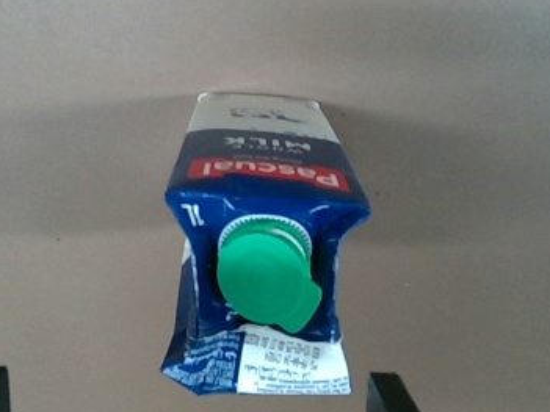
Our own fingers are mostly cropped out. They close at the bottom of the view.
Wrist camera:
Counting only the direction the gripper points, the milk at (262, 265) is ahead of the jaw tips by 1 in.
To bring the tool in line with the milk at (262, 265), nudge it right.
